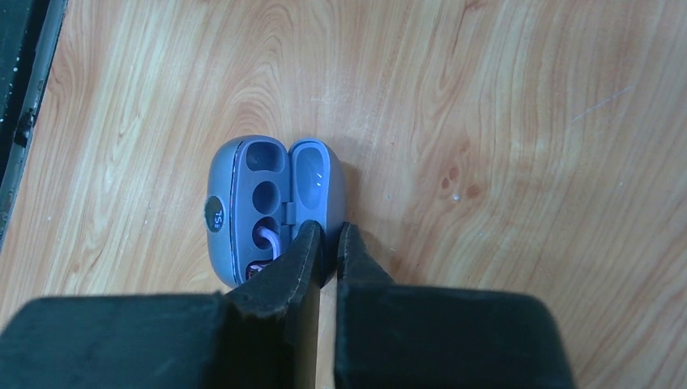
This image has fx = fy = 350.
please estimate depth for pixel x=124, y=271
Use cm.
20.1
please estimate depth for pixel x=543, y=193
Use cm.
13.2
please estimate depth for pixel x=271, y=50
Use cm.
17.6
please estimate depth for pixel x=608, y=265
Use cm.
12.3
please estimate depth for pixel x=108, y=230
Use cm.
20.7
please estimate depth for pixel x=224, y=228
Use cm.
12.9
